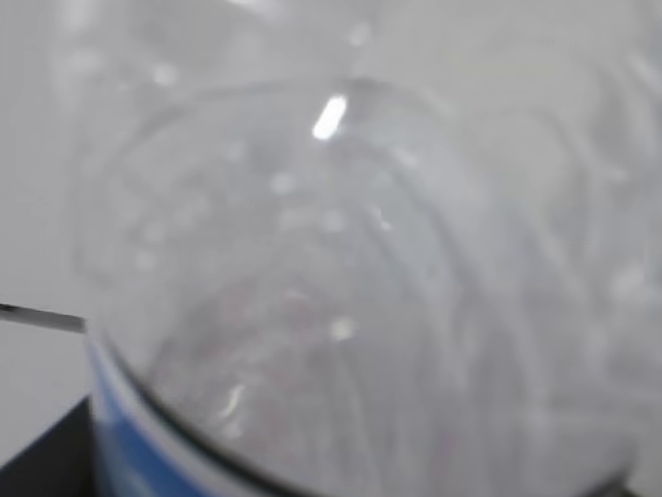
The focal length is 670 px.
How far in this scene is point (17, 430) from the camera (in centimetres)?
33.6

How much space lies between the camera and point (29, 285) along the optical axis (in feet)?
1.076

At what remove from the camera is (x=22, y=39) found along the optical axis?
0.320 meters

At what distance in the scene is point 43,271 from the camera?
32.9 cm

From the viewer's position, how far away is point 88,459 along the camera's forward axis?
0.085 m

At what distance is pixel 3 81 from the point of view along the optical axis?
0.318 meters

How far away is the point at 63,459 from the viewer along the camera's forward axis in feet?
0.275

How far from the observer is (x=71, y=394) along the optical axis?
13.42 inches

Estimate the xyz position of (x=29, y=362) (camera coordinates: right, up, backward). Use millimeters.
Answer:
(-150, -57, -333)

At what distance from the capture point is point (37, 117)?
324 millimetres

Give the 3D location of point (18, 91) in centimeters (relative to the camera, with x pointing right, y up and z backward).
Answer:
(-15.3, 7.7, -32.1)
